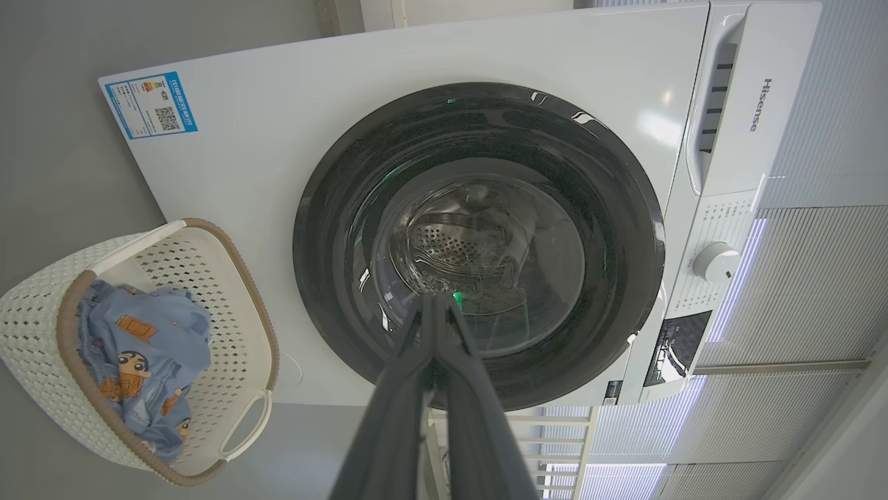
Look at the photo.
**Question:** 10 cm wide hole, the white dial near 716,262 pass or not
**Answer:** Yes

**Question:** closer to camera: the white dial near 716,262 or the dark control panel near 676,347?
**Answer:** The white dial

